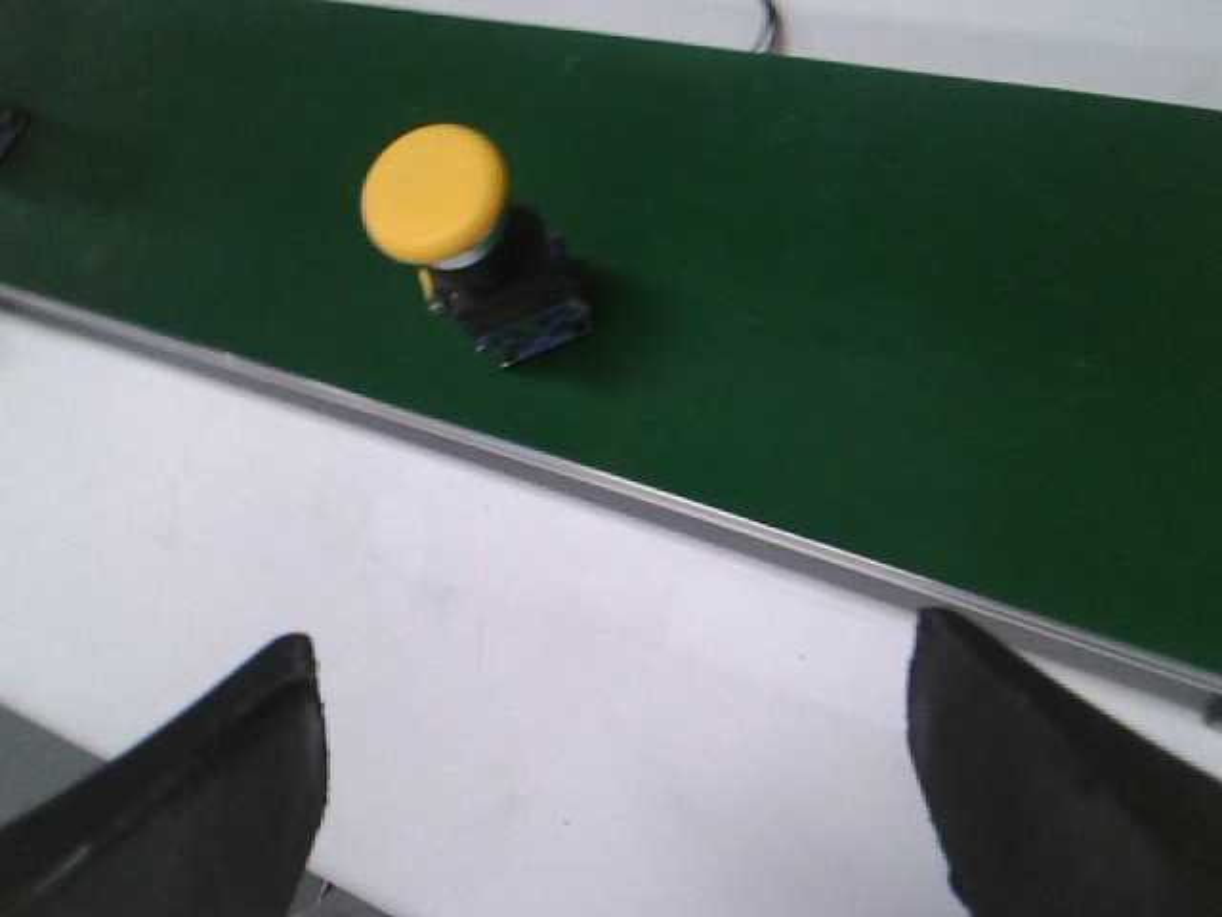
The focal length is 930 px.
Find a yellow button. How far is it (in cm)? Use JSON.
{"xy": [434, 191], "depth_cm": 21.6}
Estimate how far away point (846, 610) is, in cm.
29.8
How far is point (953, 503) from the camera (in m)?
0.237
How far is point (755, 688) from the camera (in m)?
0.299
